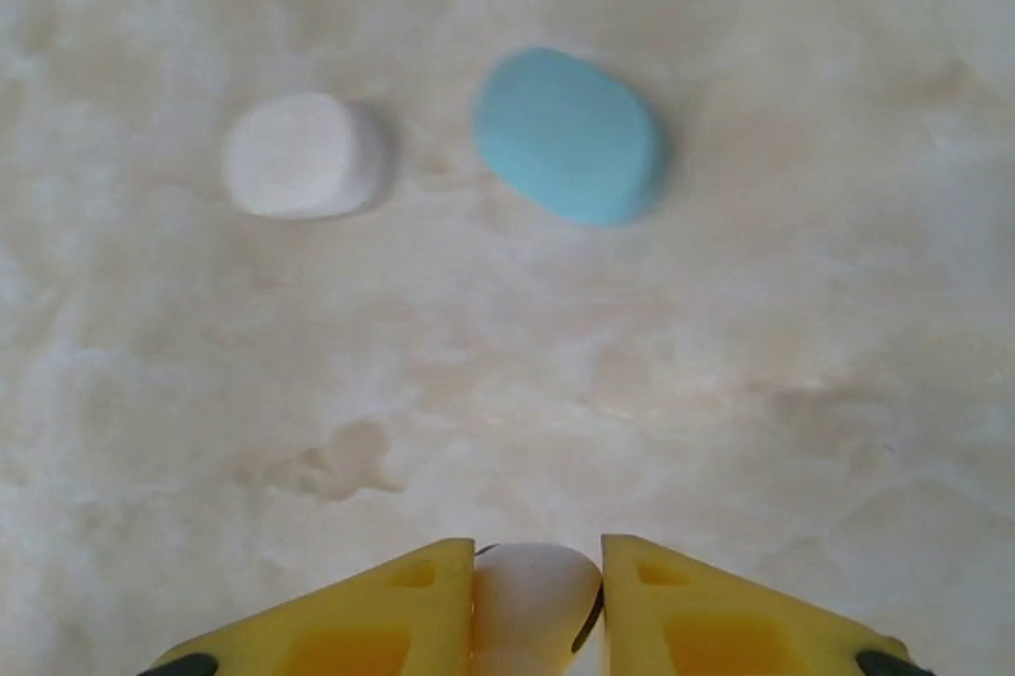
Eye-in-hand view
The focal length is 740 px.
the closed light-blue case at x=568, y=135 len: 6.0 cm
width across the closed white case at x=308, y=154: 4.1 cm
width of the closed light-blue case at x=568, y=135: 4.0 cm
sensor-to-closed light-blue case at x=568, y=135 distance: 20.5 cm
